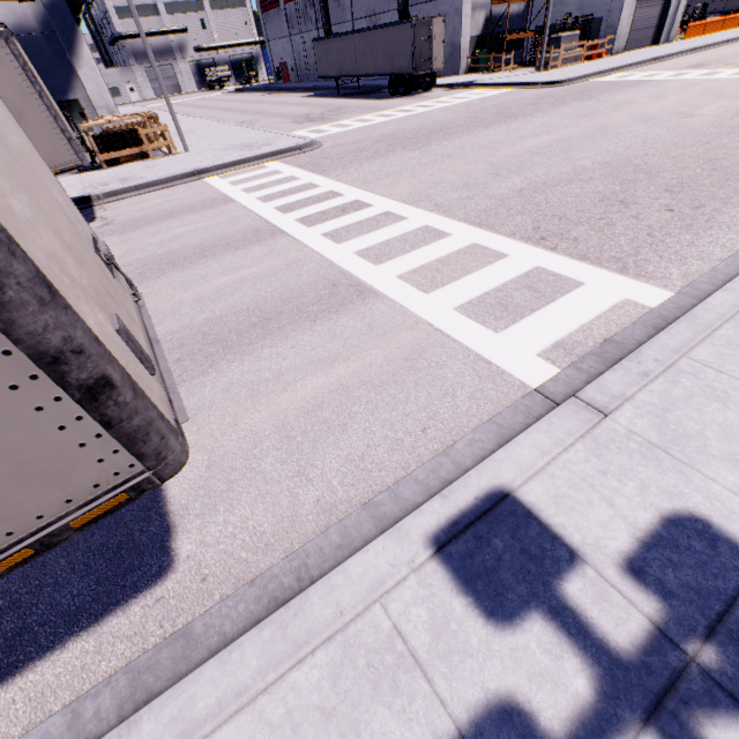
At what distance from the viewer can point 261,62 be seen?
250 feet

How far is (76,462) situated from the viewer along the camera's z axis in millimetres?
1611

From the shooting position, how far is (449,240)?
23.5 feet

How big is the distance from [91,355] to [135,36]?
93720 mm

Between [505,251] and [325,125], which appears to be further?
[325,125]

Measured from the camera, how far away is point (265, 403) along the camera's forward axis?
4.33m

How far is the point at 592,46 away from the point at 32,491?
40.4 meters

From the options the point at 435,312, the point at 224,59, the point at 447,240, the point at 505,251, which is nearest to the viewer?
the point at 435,312

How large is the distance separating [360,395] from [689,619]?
10.2 feet

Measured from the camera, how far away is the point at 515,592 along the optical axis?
2371 millimetres

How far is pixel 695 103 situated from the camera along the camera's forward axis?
45.5ft

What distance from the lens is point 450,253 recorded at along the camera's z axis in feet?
22.1

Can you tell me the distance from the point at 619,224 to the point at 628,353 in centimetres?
405

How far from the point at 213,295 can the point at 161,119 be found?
35961mm

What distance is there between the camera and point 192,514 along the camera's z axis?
3.35 metres

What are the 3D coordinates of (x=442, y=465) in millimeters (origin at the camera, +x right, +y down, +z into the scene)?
(666, 876, 3355)

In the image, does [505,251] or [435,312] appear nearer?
[435,312]

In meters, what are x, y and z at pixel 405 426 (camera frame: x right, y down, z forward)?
(0.38, 0.59, 3.84)

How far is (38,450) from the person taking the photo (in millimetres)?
1500

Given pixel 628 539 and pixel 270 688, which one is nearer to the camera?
pixel 270 688

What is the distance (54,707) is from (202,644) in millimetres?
979

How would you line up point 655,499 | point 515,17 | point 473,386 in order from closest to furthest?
point 655,499, point 473,386, point 515,17

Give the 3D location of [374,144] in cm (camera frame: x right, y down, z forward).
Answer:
(21, -902, 1484)
